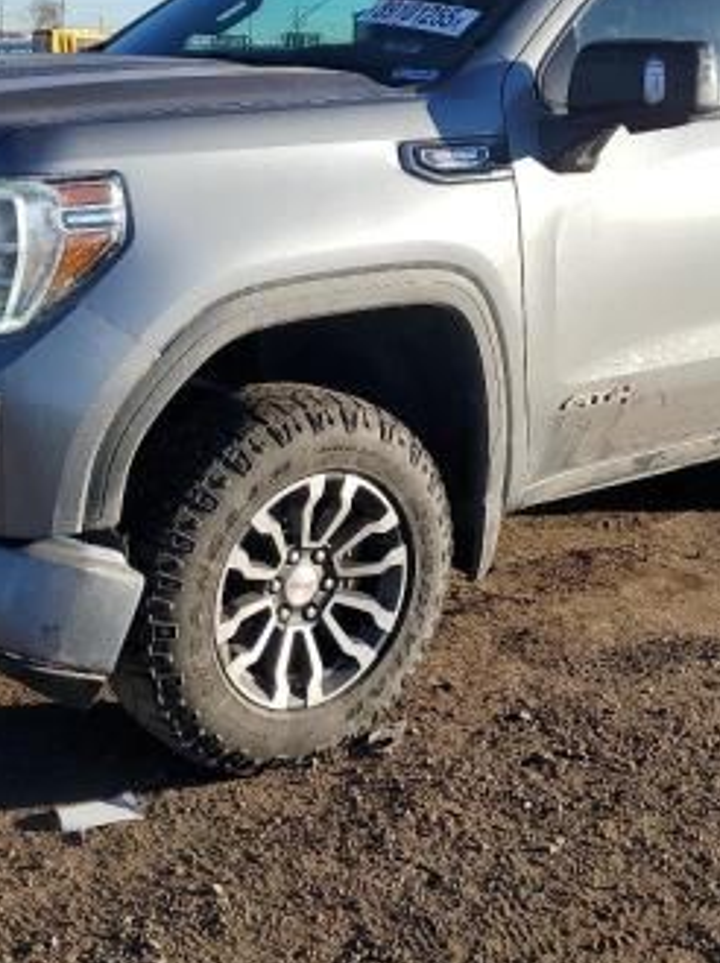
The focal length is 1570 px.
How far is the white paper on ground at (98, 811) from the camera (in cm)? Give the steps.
Opposite edges: (56, 822), (144, 806)
Actual size ≈ 19.3 cm
Size in the image = √((144 - 56)² + (822 - 806)²) = 89 px
Distance from the camera = focal length · actual size / size in the image = 1570 · 19.3 / 89 = 340.5 cm
